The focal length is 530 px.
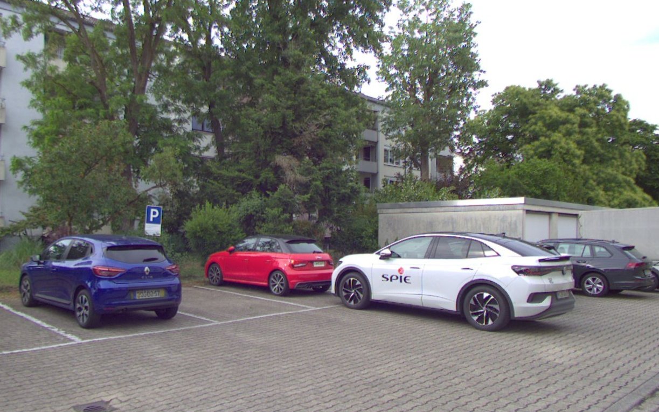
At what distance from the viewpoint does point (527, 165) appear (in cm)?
3593

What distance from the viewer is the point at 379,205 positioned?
2234 centimetres

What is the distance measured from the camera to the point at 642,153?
45.5 metres

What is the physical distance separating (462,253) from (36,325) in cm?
726

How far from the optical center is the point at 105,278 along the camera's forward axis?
25.9 feet

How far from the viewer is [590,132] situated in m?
42.5

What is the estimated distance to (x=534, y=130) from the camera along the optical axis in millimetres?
43521

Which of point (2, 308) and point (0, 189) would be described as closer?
point (2, 308)

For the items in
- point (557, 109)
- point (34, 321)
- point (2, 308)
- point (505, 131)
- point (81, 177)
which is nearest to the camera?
point (34, 321)

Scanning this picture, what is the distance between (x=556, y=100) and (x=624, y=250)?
32.3 m

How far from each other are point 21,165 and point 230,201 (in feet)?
24.6

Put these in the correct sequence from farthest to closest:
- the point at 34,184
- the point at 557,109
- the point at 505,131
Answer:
1. the point at 505,131
2. the point at 557,109
3. the point at 34,184

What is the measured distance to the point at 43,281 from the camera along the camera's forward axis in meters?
9.16

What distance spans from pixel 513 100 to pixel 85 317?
143ft

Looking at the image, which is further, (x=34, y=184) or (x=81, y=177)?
(x=81, y=177)

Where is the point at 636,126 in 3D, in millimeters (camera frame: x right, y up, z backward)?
(25978, 6452, -50581)

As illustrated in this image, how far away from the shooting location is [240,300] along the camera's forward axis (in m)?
11.6

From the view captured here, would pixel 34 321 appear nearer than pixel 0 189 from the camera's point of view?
Yes

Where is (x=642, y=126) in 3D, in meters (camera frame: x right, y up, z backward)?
(26.25, 6.45, -50.36)

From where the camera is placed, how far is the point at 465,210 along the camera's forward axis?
20128 mm

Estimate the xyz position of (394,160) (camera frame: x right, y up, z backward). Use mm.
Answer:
(5946, 4077, -52480)

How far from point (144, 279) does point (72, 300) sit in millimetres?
1321

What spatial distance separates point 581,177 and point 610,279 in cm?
2679
